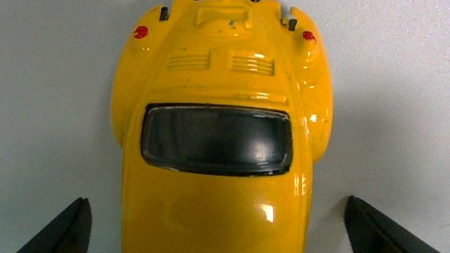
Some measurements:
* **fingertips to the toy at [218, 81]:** 43 mm
